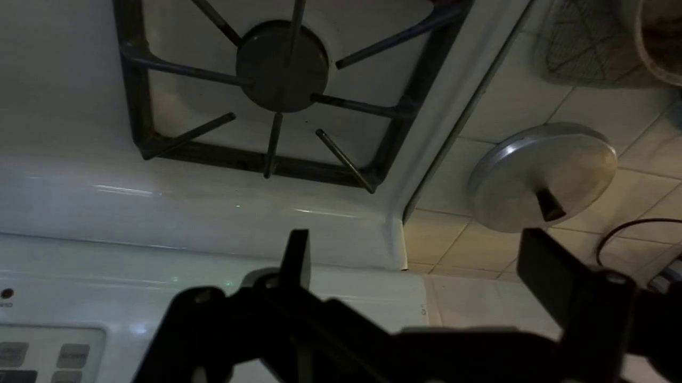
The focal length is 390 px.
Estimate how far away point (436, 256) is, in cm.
55.3
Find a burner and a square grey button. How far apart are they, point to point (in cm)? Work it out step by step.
Burner: pixel (285, 84), depth ≈ 34.5 cm
Square grey button: pixel (74, 351), depth ≈ 28.9 cm
Gap across the image ≈ 25.9 cm
Depth gap = 34.5 - 28.9 = 5.6 cm
Straight-line distance = sqrt(gap across the image^2 + depth gap^2) = sqrt(25.9^2 + 5.6^2) = 26.5 cm
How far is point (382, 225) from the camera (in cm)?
48.0
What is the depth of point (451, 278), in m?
0.59
